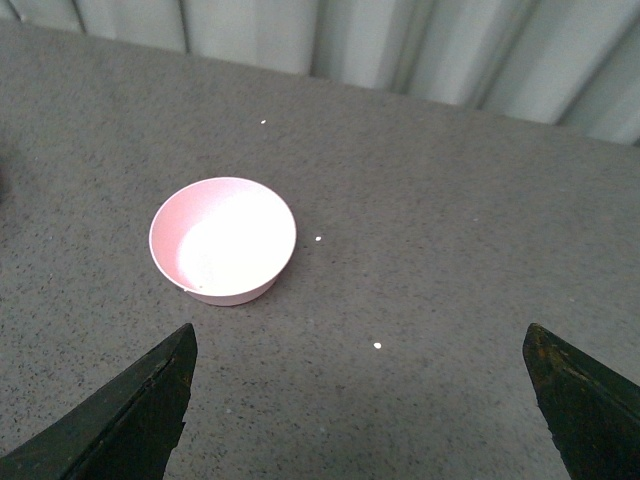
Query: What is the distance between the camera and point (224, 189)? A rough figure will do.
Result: The camera is 15 inches from point (224, 189).
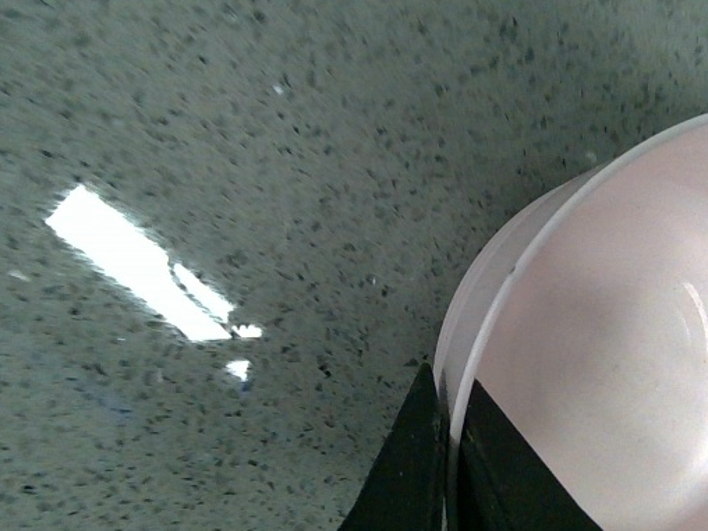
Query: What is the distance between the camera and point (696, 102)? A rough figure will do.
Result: The camera is 6 inches from point (696, 102).
